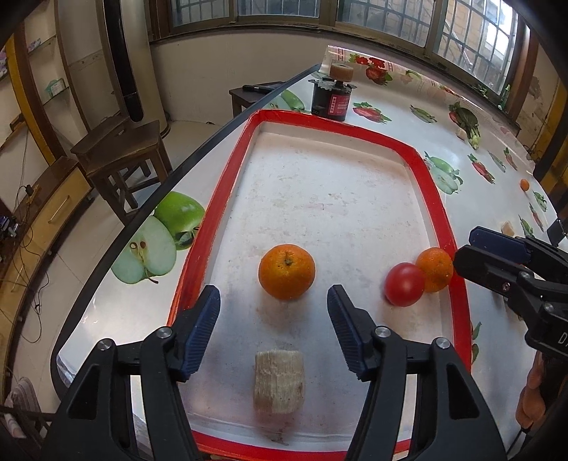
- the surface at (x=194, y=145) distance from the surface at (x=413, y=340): 175 cm
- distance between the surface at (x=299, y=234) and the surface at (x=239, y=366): 11 cm
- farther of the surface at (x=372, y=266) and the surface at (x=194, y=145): the surface at (x=194, y=145)
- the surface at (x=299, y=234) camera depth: 17 cm
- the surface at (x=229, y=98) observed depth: 144 cm
